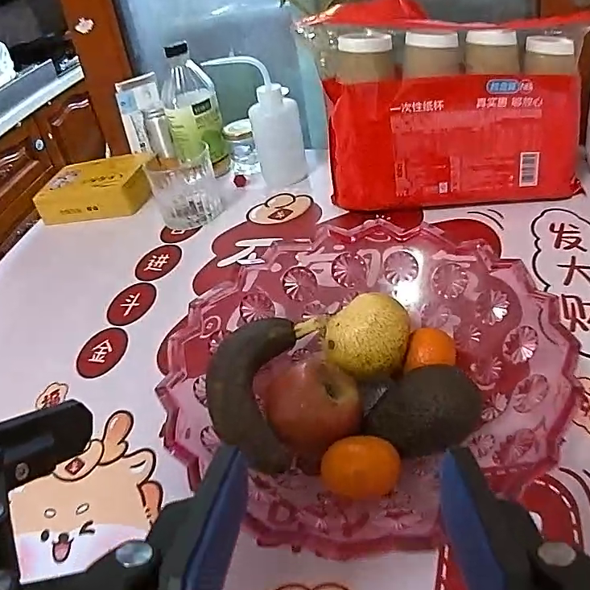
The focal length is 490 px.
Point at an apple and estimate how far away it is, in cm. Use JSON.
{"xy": [311, 402], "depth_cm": 30.1}
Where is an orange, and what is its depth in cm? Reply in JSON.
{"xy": [361, 468], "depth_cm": 27.1}
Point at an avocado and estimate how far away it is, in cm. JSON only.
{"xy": [428, 414], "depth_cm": 29.4}
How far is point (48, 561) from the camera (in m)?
0.289
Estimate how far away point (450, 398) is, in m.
0.295
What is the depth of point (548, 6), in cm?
48.4
